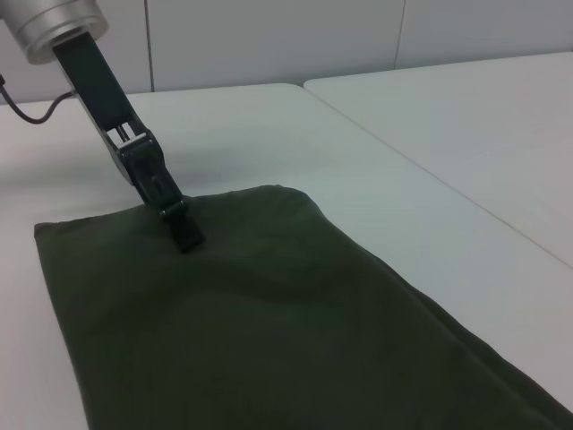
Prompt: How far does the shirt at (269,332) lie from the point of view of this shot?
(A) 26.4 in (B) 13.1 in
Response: (B) 13.1 in

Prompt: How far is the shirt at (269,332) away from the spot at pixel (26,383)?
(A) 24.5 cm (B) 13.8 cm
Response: (B) 13.8 cm

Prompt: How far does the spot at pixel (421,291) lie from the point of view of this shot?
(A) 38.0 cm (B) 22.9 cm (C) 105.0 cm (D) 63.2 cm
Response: (A) 38.0 cm

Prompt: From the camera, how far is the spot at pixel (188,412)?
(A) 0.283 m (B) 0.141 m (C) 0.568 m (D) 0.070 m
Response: (A) 0.283 m

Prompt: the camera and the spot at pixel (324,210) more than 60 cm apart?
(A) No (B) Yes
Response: (A) No

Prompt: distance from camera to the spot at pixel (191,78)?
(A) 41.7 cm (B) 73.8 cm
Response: (B) 73.8 cm

